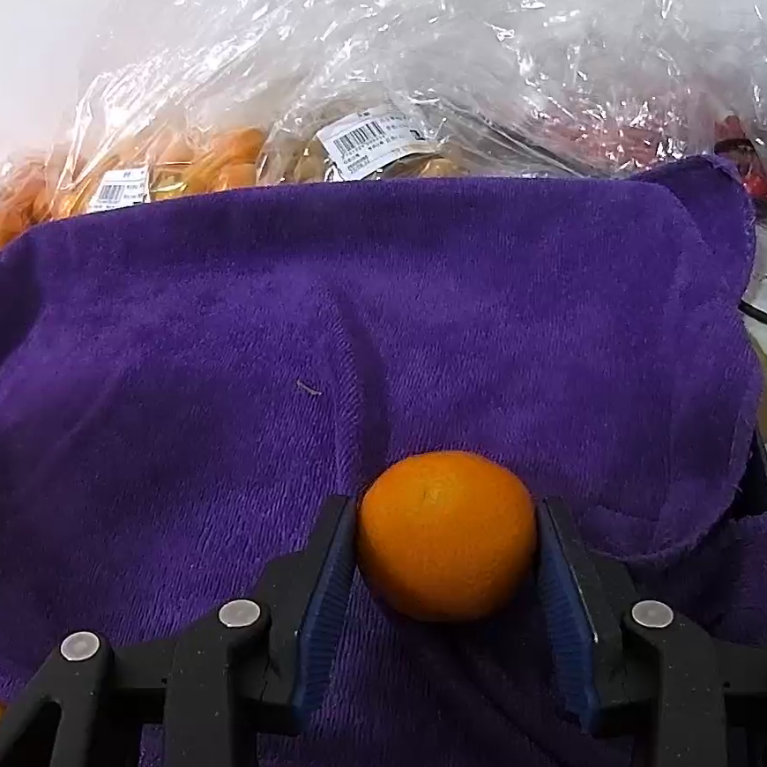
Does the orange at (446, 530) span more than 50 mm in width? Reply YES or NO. NO
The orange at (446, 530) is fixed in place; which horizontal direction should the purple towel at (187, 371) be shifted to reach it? right
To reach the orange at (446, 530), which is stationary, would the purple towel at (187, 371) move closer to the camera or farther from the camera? closer
